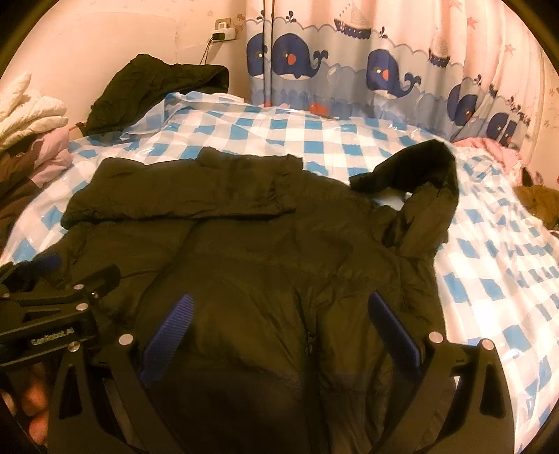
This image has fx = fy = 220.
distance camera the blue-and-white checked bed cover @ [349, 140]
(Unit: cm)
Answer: 47.5 cm
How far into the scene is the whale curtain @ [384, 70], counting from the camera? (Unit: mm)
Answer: 603 mm
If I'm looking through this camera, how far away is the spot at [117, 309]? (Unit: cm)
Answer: 15.4 cm
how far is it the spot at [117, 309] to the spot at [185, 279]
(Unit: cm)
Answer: 8.0 cm
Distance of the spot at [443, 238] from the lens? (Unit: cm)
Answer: 21.5 cm
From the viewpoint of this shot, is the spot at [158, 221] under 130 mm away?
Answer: no
